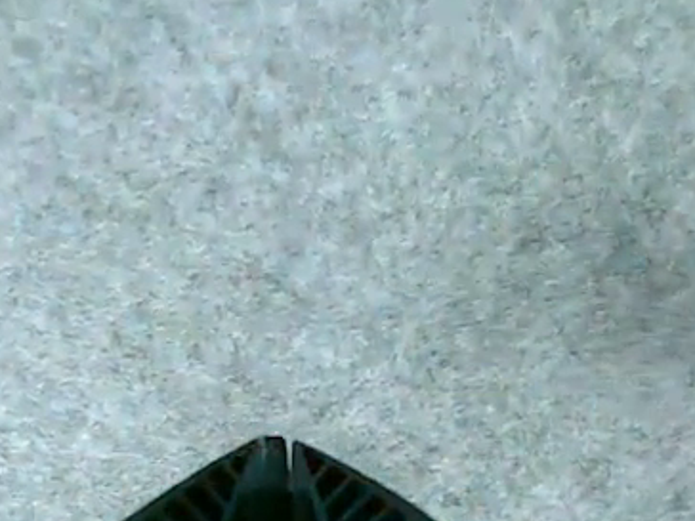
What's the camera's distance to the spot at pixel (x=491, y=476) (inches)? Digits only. 8.2
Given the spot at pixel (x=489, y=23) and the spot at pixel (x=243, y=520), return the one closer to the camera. spot at pixel (x=243, y=520)
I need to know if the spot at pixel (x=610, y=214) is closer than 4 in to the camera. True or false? False
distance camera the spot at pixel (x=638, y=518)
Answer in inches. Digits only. 8.3
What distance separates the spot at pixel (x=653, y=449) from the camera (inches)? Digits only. 8.1
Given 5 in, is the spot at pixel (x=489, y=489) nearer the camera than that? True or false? False
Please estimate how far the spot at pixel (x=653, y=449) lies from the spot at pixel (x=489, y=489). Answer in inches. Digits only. 1.6
